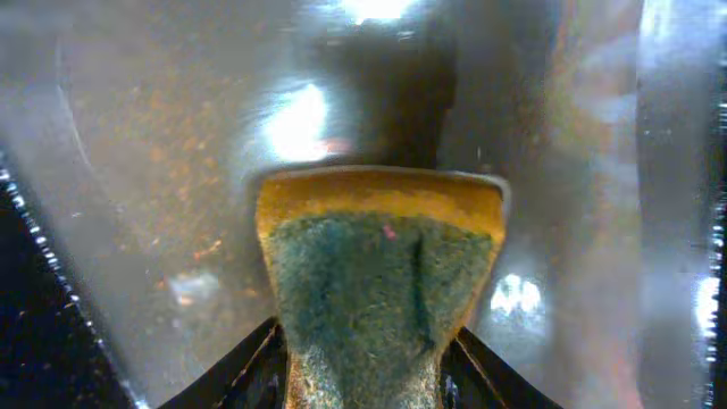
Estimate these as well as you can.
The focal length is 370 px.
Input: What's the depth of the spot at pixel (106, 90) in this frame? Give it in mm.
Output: 86 millimetres
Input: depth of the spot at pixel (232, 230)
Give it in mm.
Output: 96 millimetres
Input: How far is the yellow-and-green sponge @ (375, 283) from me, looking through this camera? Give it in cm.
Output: 7 centimetres
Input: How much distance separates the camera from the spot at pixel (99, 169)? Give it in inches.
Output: 4 inches
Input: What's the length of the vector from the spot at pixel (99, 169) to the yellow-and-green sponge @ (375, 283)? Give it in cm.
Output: 8 centimetres
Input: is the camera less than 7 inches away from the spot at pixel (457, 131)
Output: Yes
